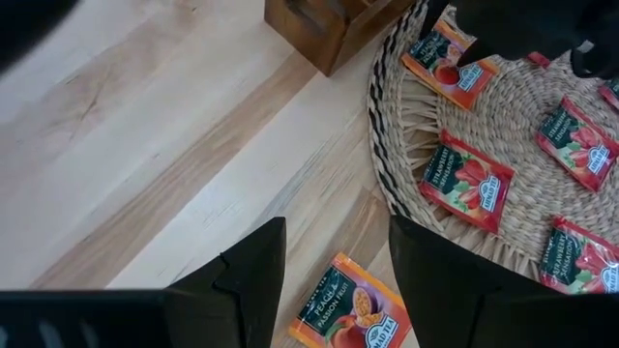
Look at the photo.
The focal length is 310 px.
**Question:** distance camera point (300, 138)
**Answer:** 10 inches

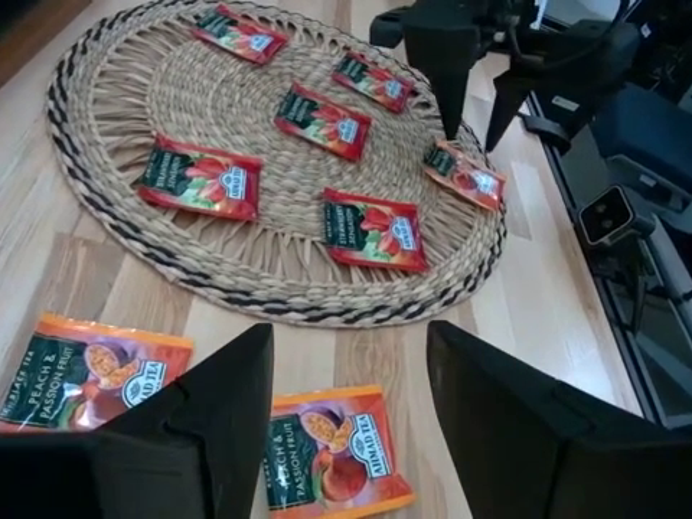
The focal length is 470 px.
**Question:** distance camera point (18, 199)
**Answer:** 10 inches

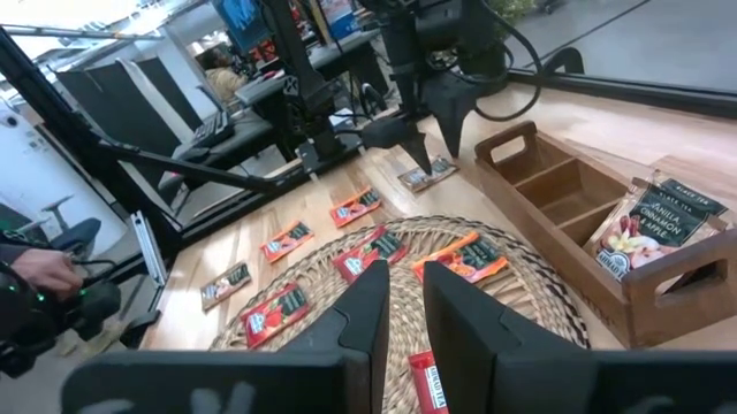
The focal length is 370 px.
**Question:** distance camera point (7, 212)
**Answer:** 120 inches

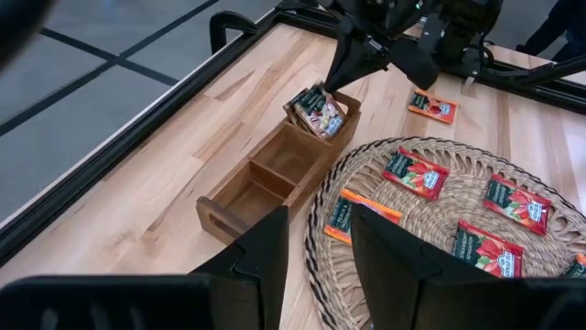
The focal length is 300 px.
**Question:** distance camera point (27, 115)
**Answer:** 62 inches

